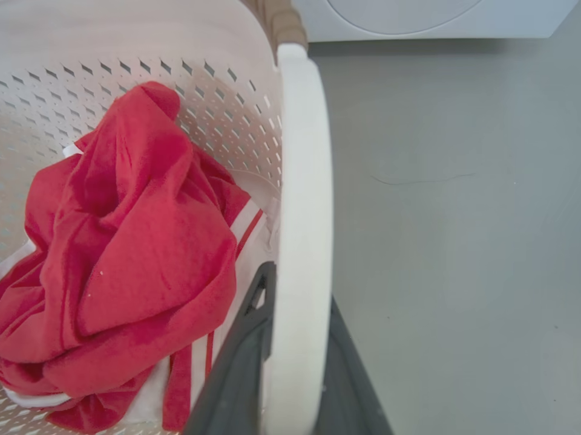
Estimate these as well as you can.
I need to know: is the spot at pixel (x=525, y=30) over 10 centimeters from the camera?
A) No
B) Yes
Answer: B
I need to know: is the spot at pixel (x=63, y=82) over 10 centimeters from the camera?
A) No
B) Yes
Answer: B
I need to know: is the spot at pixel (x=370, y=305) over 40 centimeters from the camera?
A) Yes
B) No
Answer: B
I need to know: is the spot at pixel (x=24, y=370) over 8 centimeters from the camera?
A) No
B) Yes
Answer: B
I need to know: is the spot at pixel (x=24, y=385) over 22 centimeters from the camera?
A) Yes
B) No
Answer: B
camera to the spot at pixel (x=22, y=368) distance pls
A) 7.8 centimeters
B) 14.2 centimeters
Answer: B
